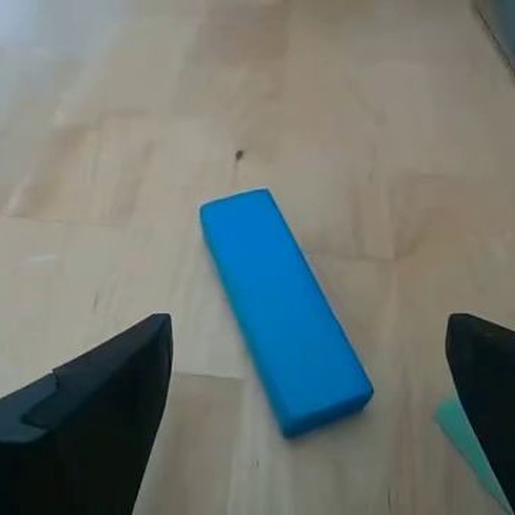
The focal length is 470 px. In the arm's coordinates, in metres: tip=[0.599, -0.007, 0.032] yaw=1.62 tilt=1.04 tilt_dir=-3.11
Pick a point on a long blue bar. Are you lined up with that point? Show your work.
Long blue bar: at (282, 309)
Going straight down, the gripper lands at: (302, 367)
Gap right in the picture ≈ -0.005 m
Gap up in the picture ≈ 0.017 m
Picture right, in the arm's axes = (cos(yaw), sin(yaw)) = (cos(1.62), sin(1.62)) = (-0.049, 0.999)
Picture up, in the arm's axes = (-sin(yaw), cos(yaw)) = (-0.999, -0.049)
Move = gap right * picture right + gap up * picture up = -0.005 * (-0.049, 0.999) + 0.017 * (-0.999, -0.049) = (-0.017, -0.006) m
New position = tip + move = (0.599, -0.007) + (-0.017, -0.006) = (0.582, -0.013) m
Length of the move = sqrt((-0.017)^2 + (-0.006)^2) = 0.018 m
Lined up (within 0.02 m)? 0.018 < 0.02, so yes
